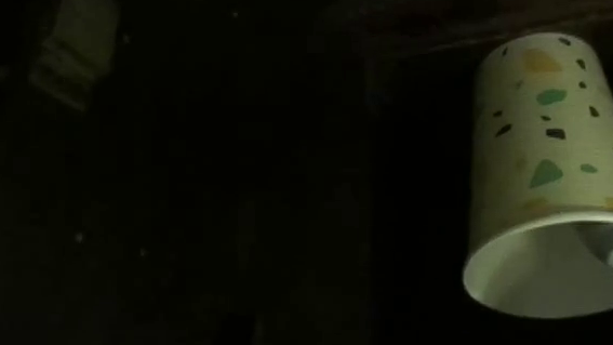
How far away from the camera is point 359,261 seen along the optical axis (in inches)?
13.08

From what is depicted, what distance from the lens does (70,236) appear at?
20.5cm

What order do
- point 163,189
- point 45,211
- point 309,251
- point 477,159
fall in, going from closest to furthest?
point 45,211
point 163,189
point 309,251
point 477,159

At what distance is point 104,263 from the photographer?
0.210 meters

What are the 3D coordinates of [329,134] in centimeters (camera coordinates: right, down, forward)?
(1.0, -1.6, 34.1)

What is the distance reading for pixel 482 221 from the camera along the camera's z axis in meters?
0.334

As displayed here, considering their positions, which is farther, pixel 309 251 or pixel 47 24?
pixel 309 251

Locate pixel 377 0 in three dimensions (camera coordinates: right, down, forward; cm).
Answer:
(3.2, -7.7, 36.6)

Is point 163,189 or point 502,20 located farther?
point 502,20

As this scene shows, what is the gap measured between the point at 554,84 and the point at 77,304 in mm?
242

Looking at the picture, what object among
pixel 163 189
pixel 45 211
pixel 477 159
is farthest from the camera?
pixel 477 159

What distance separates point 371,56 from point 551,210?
123mm

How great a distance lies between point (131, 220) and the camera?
0.224 m

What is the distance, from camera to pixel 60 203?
0.205 metres

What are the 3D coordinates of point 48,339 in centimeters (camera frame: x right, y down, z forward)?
(-6.2, 4.0, 18.8)

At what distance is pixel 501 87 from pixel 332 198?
10.3 centimetres

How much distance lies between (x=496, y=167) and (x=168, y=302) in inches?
6.86

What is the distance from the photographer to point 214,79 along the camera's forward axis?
281mm

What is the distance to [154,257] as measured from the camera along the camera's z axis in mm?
226

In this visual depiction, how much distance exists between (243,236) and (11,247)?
0.090m

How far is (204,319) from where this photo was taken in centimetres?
23.5

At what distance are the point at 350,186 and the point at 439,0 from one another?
0.308 ft

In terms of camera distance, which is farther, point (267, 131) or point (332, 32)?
point (332, 32)
